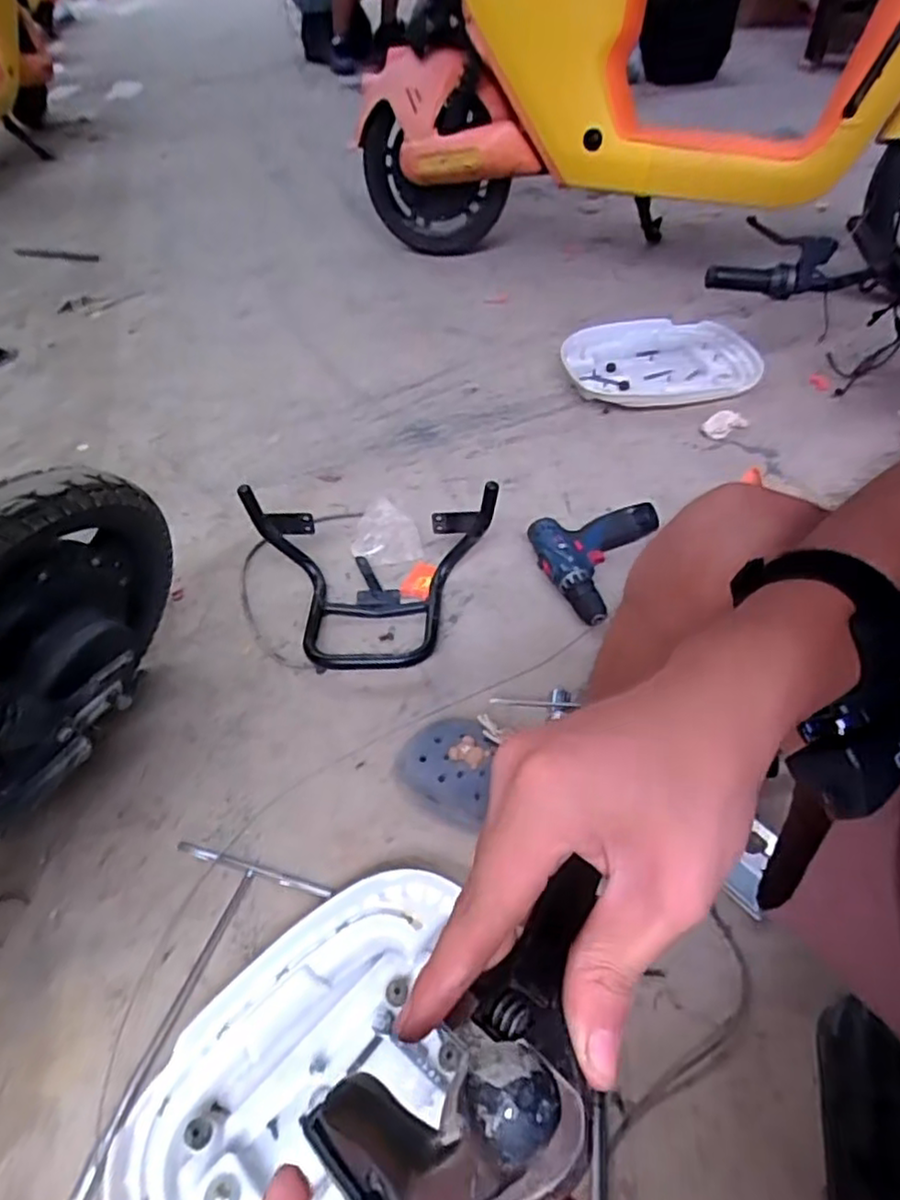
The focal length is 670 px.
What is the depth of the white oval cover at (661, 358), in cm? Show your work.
Endpoints: (561, 363), (763, 363)
Real span: about 39.2 cm
Apparent span = 763 - 561 = 202 px
Distance from the camera = focal length * real span / apparent span = 670 * 39.2 / 202 = 130.0 cm
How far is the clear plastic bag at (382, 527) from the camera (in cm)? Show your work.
Endpoints: (350, 546), (422, 546)
Real span: about 11.0 cm
Apparent span = 422 - 350 = 72 px
Distance from the camera = focal length * real span / apparent span = 670 * 11.0 / 72 = 102.4 cm
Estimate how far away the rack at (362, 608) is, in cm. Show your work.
Endpoints: (237, 494), (498, 494)
Real span: about 33.9 cm
Apparent span = 498 - 237 = 261 px
Distance from the camera = focal length * real span / apparent span = 670 * 33.9 / 261 = 87.0 cm
